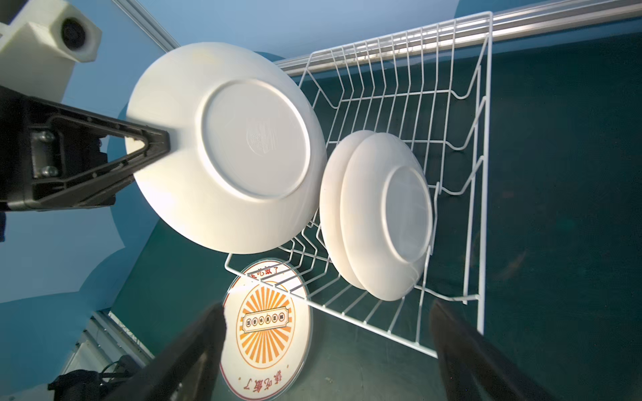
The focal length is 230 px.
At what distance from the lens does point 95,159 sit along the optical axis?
6.37 inches

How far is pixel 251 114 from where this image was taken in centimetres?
22.4

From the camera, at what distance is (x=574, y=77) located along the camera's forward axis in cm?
36.2

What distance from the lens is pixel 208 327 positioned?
0.083 m

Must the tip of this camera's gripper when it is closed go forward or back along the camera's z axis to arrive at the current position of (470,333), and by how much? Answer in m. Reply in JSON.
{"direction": "back", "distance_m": 0.023}

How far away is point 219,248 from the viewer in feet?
0.692

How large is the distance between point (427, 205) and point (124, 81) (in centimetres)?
84.0

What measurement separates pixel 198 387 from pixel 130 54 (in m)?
0.866

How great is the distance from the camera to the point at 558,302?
26.6 cm

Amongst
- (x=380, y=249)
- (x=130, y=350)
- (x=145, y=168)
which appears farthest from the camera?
(x=130, y=350)

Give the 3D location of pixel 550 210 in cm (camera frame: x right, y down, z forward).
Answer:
(30.9, 3.5, 30.5)

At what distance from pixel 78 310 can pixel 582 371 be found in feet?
3.308

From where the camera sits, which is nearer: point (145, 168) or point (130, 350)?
point (145, 168)

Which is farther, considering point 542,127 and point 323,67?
point 323,67

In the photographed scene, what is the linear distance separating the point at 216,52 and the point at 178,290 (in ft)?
1.749

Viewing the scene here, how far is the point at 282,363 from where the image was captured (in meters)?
0.357

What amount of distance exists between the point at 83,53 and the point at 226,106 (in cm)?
9.9

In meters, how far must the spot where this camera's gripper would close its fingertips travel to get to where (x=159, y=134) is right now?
0.167

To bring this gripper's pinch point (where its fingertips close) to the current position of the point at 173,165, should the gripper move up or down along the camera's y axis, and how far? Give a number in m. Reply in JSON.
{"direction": "up", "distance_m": 0.064}

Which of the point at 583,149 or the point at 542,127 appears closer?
the point at 583,149

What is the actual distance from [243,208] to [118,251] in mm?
713

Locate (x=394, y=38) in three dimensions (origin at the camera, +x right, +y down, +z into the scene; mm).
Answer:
(140, -264, 441)

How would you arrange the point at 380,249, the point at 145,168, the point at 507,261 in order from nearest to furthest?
the point at 145,168, the point at 380,249, the point at 507,261

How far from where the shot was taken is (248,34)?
1.993 ft

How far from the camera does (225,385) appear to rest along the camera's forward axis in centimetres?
39.2

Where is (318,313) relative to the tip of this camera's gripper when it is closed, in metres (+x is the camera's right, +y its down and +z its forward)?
(-0.005, 0.155, 0.282)

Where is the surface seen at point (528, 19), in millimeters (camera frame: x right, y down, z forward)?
(319, -236, 347)
